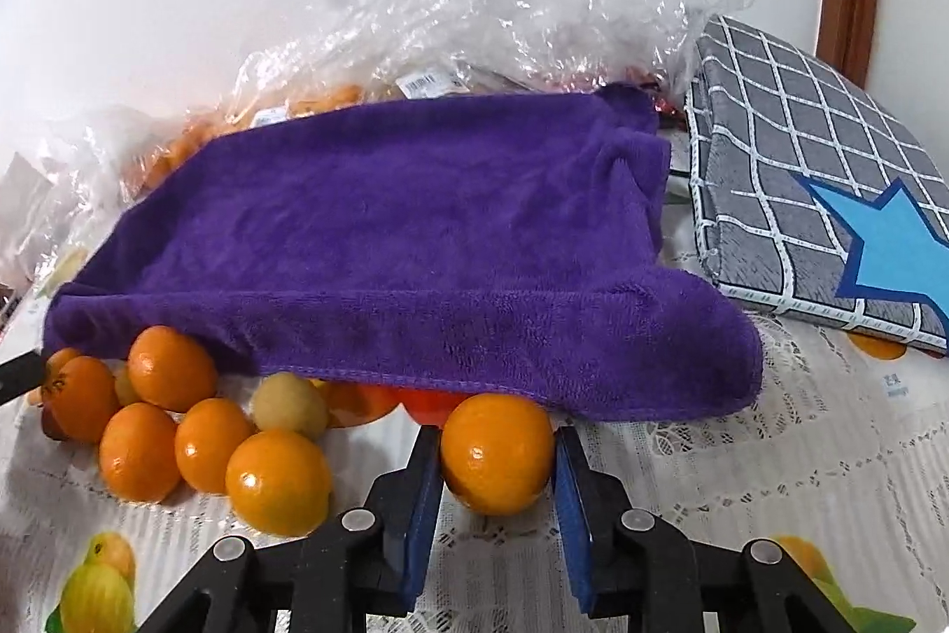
- To grasp the round orange near x=498, y=444, what opening width is needed? Roughly is fine. Don't use digits.
- three centimetres
- How far away from the viewer does the purple towel near x=463, y=242 sit? Roughly is fine. Don't use digits.
- twenty-one centimetres
- Let me know the depth of the round orange near x=498, y=444. Roughly is fine. Don't use digits.
- ten centimetres
